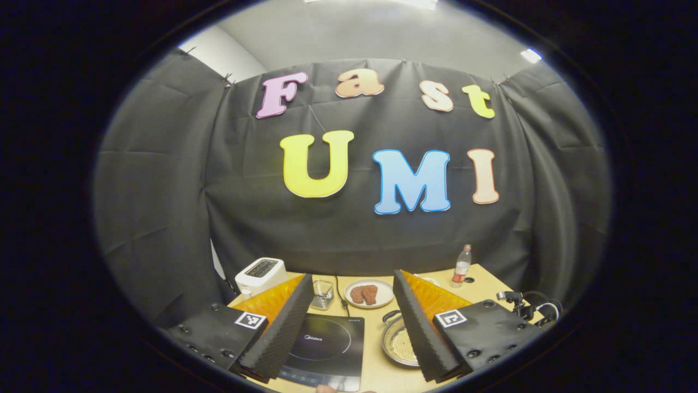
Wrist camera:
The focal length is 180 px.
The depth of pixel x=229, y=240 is 33.6 in.
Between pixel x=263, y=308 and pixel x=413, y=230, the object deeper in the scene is pixel x=413, y=230.
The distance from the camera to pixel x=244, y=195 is 32.9 in.
